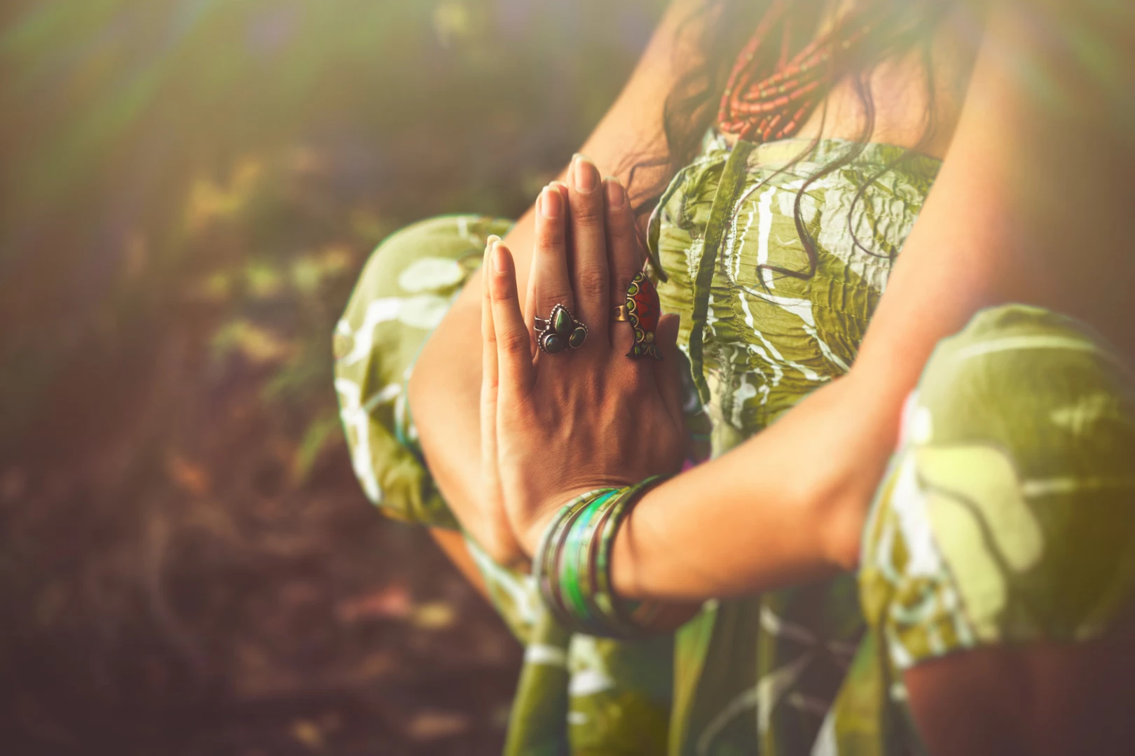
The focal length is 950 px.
**Question:** Find the distance between the spot at pixel (923, 388) and the camera. In cm, please.
**Answer:** The spot at pixel (923, 388) has a depth from the camera of 33.9 centimetres.

**Question:** Compute the depth of the stacked bangle at (589, 565) in camera coordinates. In cm, please.
**Answer:** From where the picture was taken, the stacked bangle at (589, 565) is about 42.5 centimetres away.

**Question:** Camera distance of the spot at pixel (575, 313) in cm?
**Answer:** The camera is separated from the spot at pixel (575, 313) by 42.9 centimetres.

**Question:** Distance of the spot at pixel (718, 381) from the lens in cm?
**Answer:** The camera sees the spot at pixel (718, 381) at a depth of 45.6 centimetres.

